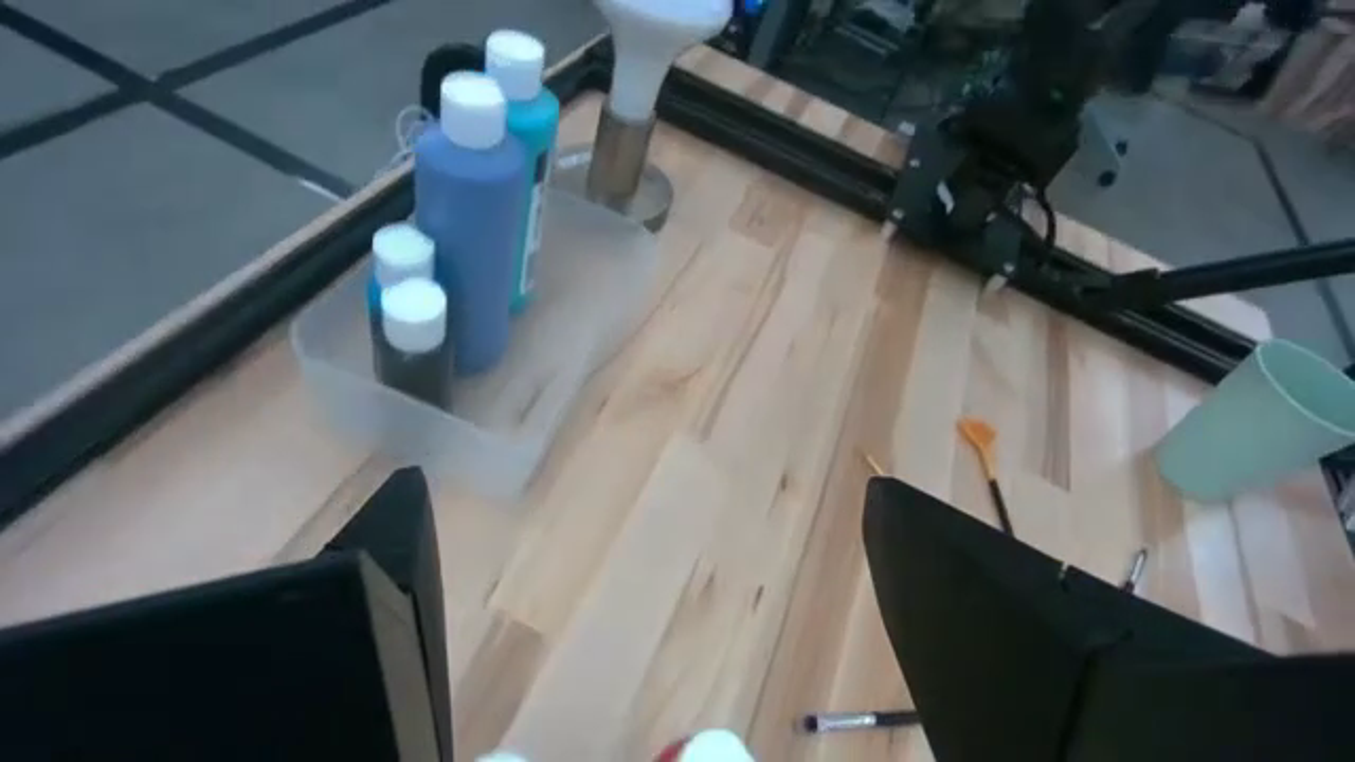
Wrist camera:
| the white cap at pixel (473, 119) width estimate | 26 mm. |
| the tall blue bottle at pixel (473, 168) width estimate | 47 mm. |
